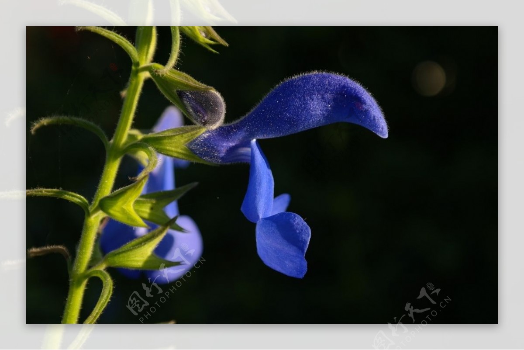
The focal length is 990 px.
Q1. Along whichever side is longest, how long is the green bract located at (140, 252)? [centimeters]
A1. Estimated 1.9 centimeters.

Q2. is the blue flower bud thinner than 2 centimeters across
A2. Yes

Q3. The length of the blue flower bud is what? [centimeters]
A3. Somewhere around 1.2 centimeters.

Q4. How broad is the blue salvia flower located at (277, 123)? [centimeters]
A4. Something like 4.4 centimeters.

